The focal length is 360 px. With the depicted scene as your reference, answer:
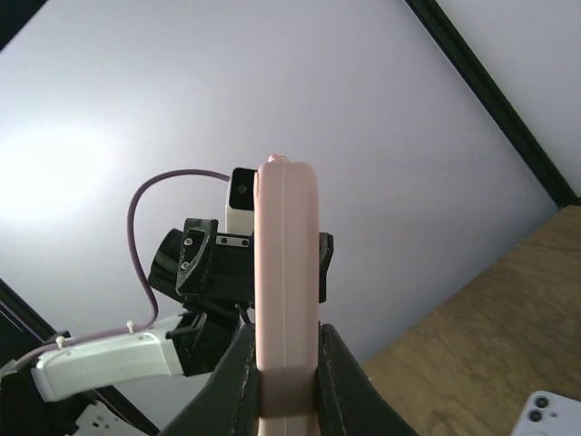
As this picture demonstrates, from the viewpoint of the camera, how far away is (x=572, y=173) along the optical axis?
2.167 ft

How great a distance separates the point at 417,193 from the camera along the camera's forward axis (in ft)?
2.366

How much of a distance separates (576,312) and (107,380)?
24.20 inches

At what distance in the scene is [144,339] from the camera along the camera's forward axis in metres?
0.414

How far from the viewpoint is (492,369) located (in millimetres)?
498

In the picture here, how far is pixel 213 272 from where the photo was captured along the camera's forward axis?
318 mm

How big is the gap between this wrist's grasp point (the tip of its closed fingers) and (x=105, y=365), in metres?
0.414

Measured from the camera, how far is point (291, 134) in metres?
0.701

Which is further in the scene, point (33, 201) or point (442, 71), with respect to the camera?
point (33, 201)

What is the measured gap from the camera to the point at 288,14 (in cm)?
66.3

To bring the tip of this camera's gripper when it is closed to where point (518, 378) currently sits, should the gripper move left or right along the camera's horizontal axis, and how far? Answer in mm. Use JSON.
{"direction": "right", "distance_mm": 301}

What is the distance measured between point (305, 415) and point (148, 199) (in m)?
0.729

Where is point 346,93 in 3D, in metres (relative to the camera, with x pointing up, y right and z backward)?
(0.243, 0.112, -0.688)

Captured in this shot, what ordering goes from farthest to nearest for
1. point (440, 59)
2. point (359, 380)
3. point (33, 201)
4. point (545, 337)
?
point (33, 201) > point (440, 59) > point (545, 337) > point (359, 380)

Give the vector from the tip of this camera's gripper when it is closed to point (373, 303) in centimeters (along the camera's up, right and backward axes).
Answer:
(-15.0, 18.0, -66.4)

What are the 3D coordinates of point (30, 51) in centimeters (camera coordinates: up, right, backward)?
(32.4, -50.2, -68.2)

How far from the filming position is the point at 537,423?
1.280 feet

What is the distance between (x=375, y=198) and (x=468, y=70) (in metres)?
0.297

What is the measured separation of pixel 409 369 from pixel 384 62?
1.865 ft

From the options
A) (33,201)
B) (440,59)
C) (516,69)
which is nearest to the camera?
(516,69)

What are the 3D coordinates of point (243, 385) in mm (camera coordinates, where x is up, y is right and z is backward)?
(-29, -8, -61)

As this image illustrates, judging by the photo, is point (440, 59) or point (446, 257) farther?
point (446, 257)

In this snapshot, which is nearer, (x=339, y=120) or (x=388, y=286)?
(x=339, y=120)

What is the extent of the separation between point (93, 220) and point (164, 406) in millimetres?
450

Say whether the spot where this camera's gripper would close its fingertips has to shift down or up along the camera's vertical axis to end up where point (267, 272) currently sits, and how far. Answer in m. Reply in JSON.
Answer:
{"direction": "up", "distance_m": 0.024}

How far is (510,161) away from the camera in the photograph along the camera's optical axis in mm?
712
